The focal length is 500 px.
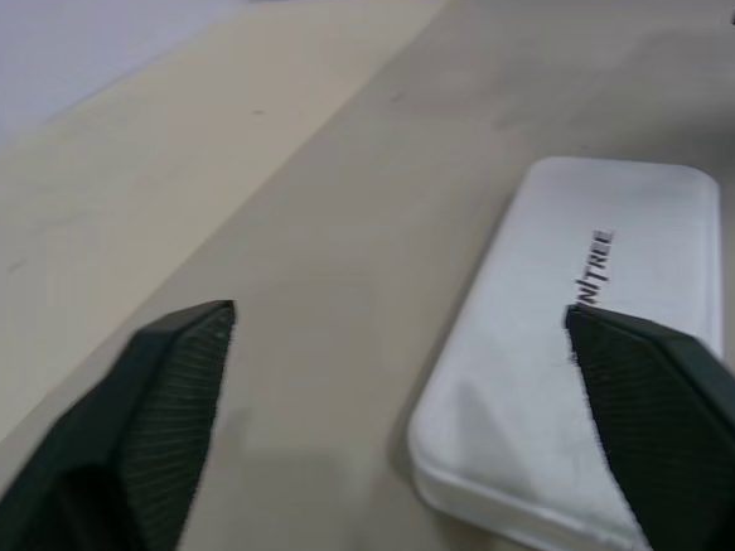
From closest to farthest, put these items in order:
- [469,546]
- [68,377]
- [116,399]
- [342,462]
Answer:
1. [116,399]
2. [469,546]
3. [342,462]
4. [68,377]

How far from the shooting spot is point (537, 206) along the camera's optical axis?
23.7 cm

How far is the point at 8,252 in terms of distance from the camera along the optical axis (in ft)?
1.14

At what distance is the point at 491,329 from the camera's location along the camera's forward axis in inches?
7.08

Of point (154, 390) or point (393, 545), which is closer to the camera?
point (154, 390)

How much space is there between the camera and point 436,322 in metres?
0.21

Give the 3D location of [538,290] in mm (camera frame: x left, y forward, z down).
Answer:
(-66, 192, 6)

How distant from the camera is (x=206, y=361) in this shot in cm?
8.5

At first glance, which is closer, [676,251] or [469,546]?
[469,546]

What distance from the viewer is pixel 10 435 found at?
0.21 meters

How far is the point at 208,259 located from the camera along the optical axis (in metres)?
0.29

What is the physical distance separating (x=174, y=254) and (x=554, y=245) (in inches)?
8.52

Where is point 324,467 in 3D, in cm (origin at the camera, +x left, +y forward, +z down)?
(1.4, 16.5, 6.5)

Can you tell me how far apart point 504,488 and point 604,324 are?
2.66 inches

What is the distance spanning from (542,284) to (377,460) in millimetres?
93

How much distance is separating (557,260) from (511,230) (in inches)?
1.11

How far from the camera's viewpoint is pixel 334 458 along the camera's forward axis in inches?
6.59

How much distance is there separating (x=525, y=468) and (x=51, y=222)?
0.38 meters

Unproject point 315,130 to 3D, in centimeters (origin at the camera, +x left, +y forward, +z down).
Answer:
(4.2, 40.2, -11.6)

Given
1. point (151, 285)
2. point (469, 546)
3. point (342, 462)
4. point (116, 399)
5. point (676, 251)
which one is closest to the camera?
point (116, 399)

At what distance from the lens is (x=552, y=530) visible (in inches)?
5.04

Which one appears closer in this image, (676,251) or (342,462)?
(342,462)
